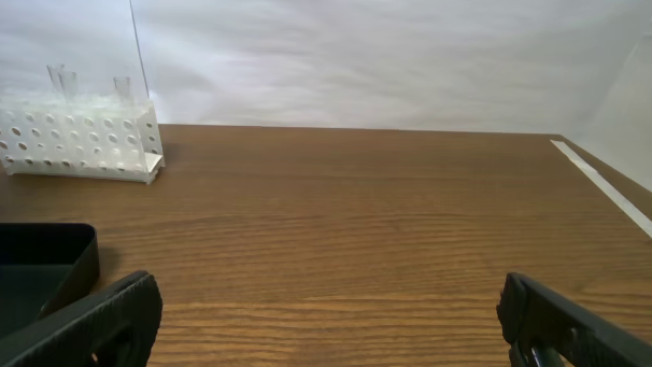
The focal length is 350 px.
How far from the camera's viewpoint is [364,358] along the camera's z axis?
0.871 ft

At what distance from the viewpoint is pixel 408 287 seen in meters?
0.329

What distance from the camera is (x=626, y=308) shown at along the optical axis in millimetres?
324

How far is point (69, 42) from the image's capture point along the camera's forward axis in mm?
519

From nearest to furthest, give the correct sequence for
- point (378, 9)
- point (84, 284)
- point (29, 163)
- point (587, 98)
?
point (84, 284)
point (29, 163)
point (378, 9)
point (587, 98)

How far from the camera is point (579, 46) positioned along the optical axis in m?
0.602

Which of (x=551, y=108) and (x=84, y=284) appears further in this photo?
(x=551, y=108)

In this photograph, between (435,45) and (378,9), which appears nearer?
(378,9)

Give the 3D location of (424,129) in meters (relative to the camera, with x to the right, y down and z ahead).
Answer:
(0.185, -0.101, 0.657)

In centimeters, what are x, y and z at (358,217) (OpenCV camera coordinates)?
(3.9, 4.1, 41.5)

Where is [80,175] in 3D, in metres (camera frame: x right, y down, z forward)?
(-0.311, -0.009, 0.445)

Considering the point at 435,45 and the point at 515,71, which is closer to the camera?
the point at 435,45

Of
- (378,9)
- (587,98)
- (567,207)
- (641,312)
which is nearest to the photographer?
(641,312)

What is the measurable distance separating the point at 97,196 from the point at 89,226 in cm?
13.3

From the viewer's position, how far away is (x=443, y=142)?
0.616 meters

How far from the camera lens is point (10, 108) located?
0.399m

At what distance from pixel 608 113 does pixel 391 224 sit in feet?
1.841

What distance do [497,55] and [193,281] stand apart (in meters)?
0.586

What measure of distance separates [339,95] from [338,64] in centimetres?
5.3

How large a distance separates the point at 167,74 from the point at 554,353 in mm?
607

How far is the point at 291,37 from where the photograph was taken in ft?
1.794

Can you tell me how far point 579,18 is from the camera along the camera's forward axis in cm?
57.5

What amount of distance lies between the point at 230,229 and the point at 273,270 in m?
0.078
